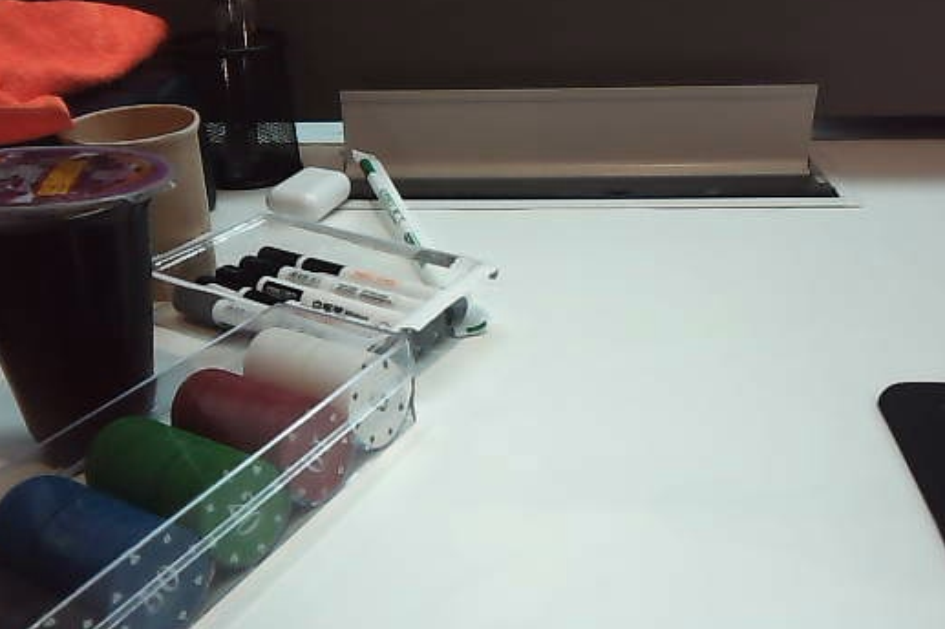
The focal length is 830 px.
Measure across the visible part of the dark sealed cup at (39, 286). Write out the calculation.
Real span ≈ 11.5 cm
Endpoints: (32, 149), (48, 440)
Span in the image = √((48 − 32)² + (440 − 149)²) = 291 px
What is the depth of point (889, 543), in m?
0.301
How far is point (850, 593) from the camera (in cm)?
28.2
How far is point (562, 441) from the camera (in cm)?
35.6
